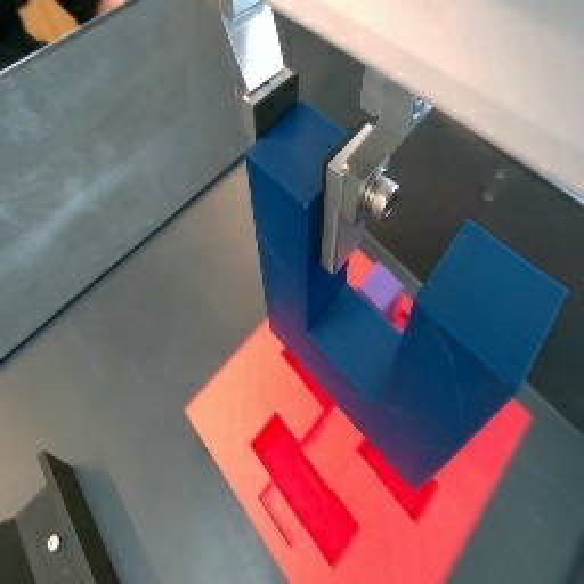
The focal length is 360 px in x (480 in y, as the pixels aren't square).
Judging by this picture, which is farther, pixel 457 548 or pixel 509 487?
pixel 509 487

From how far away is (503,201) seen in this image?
1.098 feet

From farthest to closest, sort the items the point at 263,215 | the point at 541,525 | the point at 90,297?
the point at 90,297
the point at 541,525
the point at 263,215

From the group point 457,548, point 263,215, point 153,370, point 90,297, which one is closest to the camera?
point 263,215

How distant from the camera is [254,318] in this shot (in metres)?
0.442

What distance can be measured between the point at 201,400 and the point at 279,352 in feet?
0.275

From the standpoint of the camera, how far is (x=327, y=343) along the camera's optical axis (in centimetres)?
16.9

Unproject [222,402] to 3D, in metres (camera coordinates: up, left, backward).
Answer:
(-0.081, 0.061, -0.344)

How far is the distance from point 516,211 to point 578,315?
9.0 centimetres

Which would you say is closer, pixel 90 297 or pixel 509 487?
pixel 509 487

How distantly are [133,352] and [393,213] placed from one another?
34.5 cm

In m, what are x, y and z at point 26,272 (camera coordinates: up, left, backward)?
(0.017, 0.320, -0.435)

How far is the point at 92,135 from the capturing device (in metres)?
0.463

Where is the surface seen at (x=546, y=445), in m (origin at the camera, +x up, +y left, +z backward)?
(-0.120, -0.270, -0.365)

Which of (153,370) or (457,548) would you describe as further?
(153,370)

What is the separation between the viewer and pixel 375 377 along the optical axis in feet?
0.527

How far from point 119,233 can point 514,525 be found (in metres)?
0.518

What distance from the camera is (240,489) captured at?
12.24 inches

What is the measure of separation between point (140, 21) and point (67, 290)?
29.1 cm

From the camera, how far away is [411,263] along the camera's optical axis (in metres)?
0.456

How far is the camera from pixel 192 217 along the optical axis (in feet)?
1.682

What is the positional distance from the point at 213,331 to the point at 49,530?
220 millimetres

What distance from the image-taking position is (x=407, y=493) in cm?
34.2
